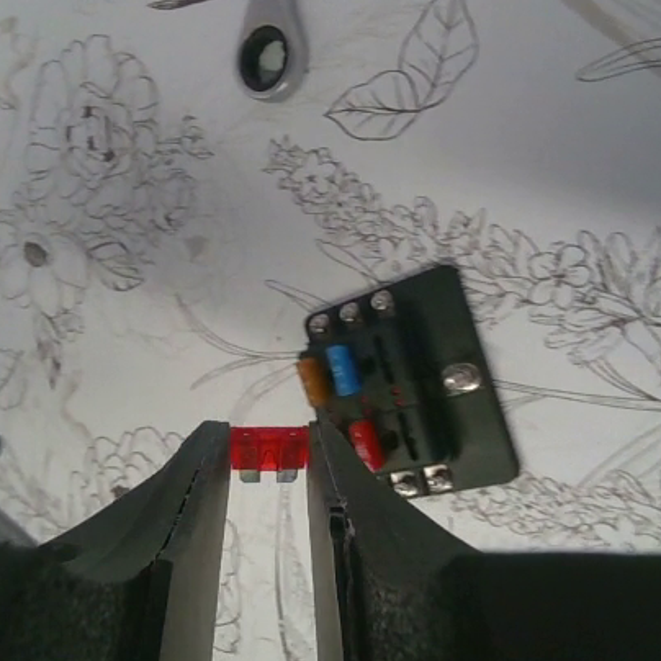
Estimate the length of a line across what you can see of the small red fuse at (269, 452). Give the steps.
Actual size ≈ 1.1 cm
Endpoints: (269, 428), (270, 472)
Size in the image = √((270 - 269)² + (472 - 428)²) = 44 px
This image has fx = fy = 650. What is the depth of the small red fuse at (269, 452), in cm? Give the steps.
Distance from the camera = focal length · actual size / size in the image = 650 · 1.1 / 44 = 16.3 cm
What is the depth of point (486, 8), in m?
0.225
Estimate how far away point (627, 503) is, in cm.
22.1
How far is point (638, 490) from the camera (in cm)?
21.8
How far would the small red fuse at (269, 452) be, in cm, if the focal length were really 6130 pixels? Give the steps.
Distance from the camera = focal length · actual size / size in the image = 6130 · 1.1 / 44 = 153.3 cm
